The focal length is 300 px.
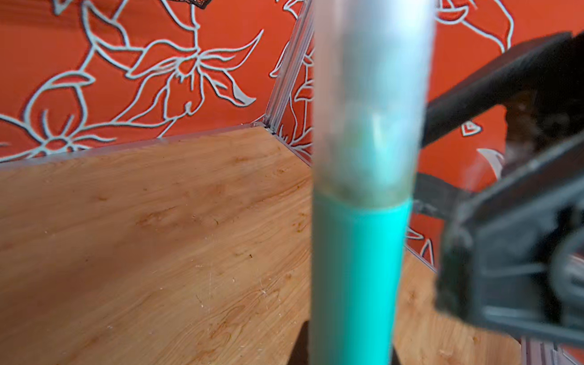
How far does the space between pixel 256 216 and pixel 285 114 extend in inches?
14.84

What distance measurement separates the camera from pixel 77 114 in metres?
0.51

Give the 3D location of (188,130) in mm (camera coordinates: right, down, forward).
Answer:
(-214, -107, 678)

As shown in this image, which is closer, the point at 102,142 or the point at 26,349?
the point at 26,349

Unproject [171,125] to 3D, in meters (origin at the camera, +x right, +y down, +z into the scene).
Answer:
(-0.235, -0.109, 0.639)

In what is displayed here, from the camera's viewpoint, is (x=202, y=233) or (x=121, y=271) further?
(x=202, y=233)

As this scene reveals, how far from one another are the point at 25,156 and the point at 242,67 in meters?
0.39

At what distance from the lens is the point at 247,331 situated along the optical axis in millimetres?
387

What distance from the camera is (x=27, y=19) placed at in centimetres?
39.9

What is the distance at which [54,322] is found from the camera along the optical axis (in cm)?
33.8

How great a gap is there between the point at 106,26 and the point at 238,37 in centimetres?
23.5

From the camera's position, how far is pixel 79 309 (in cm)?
35.3

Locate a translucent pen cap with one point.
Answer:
[374, 67]

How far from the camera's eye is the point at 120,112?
550mm

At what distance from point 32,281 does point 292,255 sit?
0.30 m

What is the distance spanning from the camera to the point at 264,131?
77.4cm

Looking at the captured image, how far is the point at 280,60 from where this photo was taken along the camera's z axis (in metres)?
0.75

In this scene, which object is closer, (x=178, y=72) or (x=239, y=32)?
(x=178, y=72)
